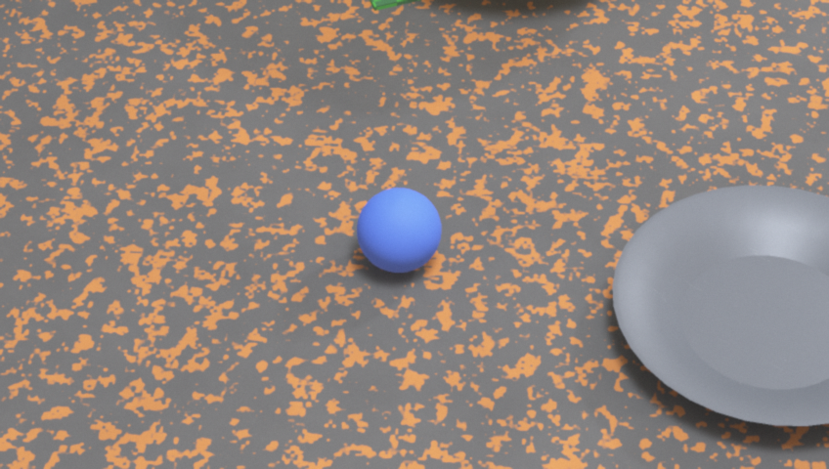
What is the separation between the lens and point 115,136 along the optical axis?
0.953 meters

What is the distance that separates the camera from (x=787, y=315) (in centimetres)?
85.7

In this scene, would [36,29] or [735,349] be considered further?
[36,29]

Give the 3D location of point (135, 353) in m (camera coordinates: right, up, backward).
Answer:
(-0.127, -0.054, -0.852)

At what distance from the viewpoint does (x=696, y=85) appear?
97.4 cm

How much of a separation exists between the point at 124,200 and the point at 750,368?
31.5 cm

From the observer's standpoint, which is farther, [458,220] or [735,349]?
[458,220]

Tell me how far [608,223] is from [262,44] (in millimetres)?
222

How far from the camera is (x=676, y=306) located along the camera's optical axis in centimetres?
86.0

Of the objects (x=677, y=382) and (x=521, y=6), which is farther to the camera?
(x=521, y=6)

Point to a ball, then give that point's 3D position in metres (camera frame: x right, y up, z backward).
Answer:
[399,230], at (-0.007, 0.002, -0.856)

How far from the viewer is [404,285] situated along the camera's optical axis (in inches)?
34.59

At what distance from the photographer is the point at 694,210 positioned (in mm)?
887

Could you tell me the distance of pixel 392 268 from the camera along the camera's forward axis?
2.845ft

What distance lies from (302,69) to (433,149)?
0.092 m

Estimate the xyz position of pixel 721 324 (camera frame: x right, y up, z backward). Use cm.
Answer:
(14.1, -4.1, -85.4)

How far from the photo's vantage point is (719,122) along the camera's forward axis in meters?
0.954
